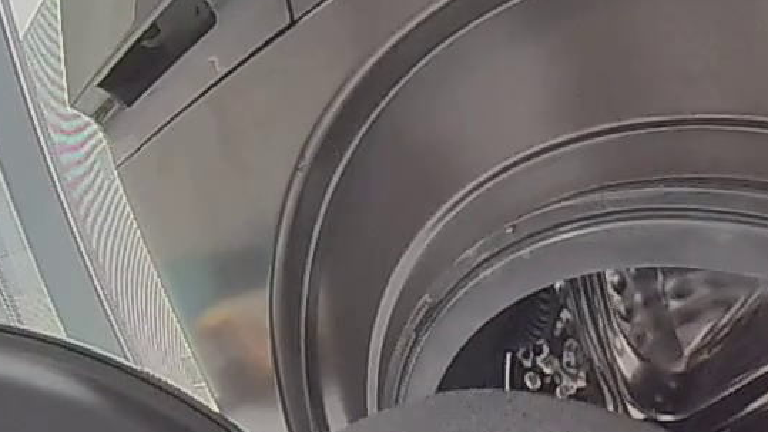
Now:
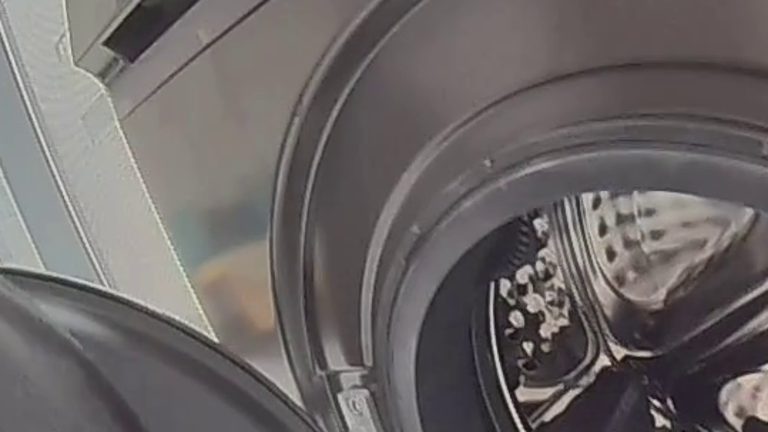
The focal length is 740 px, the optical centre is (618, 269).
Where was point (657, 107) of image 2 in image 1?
[702, 169]
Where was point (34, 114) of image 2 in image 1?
[49, 151]
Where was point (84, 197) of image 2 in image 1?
[98, 241]
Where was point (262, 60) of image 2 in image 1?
[264, 106]
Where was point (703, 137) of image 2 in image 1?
[755, 204]
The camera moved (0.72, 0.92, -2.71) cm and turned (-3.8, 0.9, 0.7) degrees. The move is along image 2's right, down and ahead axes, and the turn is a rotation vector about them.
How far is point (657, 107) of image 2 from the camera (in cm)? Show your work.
Same point in image 1: (702, 169)
Lens distortion: small
Corrected for the turn = (702, 169) rotated by (3.8, -0.9, -0.7) degrees = (690, 118)
Parallax in x = 690 − 657 = 33 px
Pixels from centre = 690 − 618 = 72 px
Depth = (focal length × move right − pixels from centre × move ahead) / parallax = (740 × 0.72 − 72 × (-2.71)) / 33 = (532.8 − (-195.12)) / 33 = 727.92 / 33 = 22.1 cm
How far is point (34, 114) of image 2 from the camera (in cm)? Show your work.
Same point in image 1: (49, 151)
Lens distortion: too large to triangulate
Depth ≈ 201.4 cm
